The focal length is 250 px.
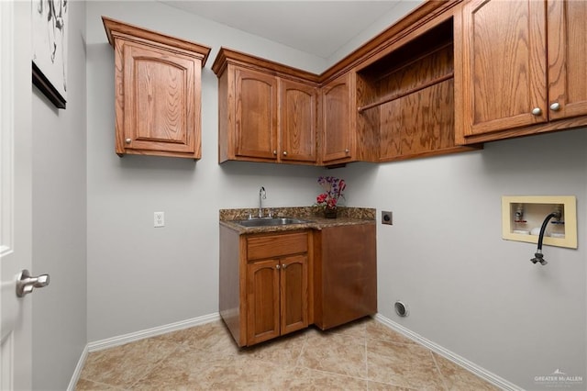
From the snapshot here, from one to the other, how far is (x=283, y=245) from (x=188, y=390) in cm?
103

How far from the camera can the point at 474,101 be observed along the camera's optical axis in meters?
1.33

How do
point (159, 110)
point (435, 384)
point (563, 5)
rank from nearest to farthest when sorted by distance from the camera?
point (563, 5), point (435, 384), point (159, 110)

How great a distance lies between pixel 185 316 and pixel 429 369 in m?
1.86

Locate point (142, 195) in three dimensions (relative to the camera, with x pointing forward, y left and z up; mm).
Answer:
(1971, 1178, 4)

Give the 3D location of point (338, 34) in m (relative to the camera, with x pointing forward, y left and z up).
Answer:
(2.51, -0.45, 1.60)

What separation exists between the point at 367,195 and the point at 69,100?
2.25m

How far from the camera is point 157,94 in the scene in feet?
5.93

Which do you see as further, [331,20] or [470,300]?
[331,20]

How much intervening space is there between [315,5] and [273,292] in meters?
2.36

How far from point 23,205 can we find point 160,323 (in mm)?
1739

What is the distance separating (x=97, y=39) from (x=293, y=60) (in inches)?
67.1

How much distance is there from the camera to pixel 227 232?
81.0 inches

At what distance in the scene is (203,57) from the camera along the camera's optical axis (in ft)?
6.44

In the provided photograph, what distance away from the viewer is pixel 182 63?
74.2 inches

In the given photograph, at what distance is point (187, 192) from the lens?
213 cm

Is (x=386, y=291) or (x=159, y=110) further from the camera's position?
(x=386, y=291)

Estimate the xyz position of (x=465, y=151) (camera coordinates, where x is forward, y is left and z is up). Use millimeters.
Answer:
(1681, -1145, 290)

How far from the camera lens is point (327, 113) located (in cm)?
239

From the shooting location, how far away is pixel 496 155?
1517 mm

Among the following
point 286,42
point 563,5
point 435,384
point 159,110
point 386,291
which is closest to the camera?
point 563,5

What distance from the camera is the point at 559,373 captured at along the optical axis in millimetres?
1295

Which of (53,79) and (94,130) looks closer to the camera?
(53,79)
